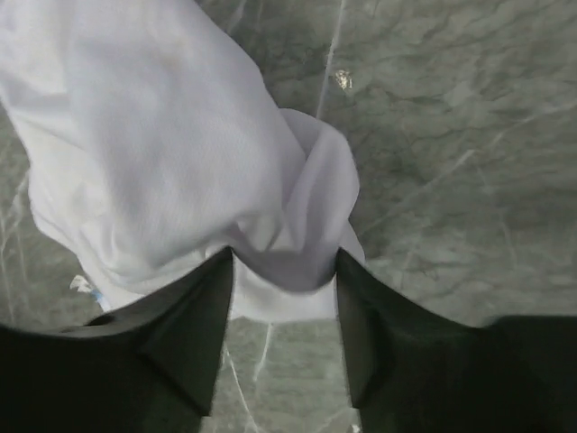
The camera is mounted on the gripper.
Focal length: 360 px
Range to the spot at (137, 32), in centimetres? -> about 13.1 cm
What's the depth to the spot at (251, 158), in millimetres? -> about 121 mm
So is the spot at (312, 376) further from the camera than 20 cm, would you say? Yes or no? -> yes
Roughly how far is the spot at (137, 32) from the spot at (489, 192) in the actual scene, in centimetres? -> about 17.6 cm
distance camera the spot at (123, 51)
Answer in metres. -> about 0.131 m
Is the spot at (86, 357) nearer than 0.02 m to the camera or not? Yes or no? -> no
